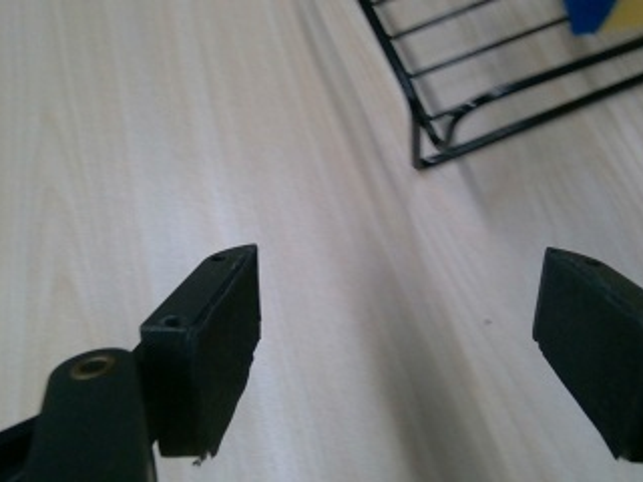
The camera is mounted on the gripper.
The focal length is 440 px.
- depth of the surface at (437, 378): 0.147 metres
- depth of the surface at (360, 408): 0.149 metres
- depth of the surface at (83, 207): 0.197 metres
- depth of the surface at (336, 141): 0.183 metres
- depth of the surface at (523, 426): 0.137 metres
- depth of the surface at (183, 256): 0.180 metres
